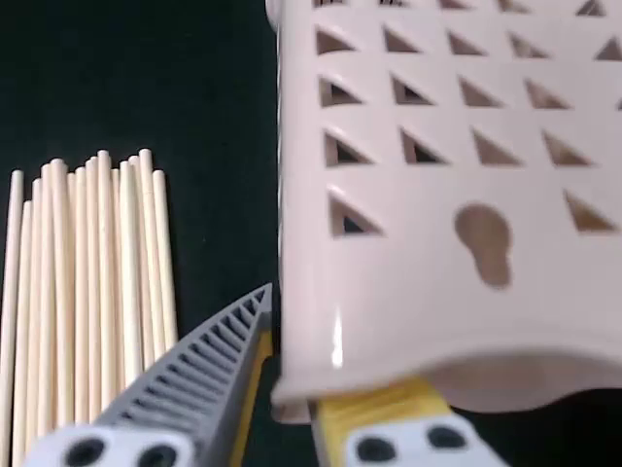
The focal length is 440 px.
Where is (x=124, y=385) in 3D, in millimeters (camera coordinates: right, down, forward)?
(-78, 70, 196)

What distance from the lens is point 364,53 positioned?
0.119 m

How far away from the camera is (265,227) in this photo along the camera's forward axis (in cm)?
20.8

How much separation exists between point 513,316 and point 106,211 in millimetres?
188

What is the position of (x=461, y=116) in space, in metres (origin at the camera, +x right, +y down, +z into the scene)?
(0.039, -0.027, 0.109)

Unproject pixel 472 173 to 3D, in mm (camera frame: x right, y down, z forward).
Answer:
(39, -12, 101)

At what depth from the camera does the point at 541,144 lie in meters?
0.105

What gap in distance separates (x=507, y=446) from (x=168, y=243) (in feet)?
0.550

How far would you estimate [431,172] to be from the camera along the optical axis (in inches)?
3.97

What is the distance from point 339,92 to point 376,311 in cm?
5.8

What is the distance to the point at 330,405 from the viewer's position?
0.083m

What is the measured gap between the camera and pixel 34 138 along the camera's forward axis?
23.4 cm

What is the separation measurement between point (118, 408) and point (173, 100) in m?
0.181

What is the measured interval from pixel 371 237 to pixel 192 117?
0.161 metres

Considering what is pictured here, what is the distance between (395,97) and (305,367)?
7.0cm

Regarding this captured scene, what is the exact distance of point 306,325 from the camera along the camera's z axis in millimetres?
90

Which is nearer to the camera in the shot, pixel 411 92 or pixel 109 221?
pixel 411 92

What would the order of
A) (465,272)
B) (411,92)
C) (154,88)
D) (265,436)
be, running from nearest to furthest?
(465,272)
(411,92)
(265,436)
(154,88)

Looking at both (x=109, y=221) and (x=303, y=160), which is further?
(x=109, y=221)

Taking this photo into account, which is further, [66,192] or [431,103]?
[66,192]

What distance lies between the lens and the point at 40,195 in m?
0.223

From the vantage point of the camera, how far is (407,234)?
9.4 cm

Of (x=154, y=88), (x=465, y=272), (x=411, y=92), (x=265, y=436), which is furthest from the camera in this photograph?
(x=154, y=88)
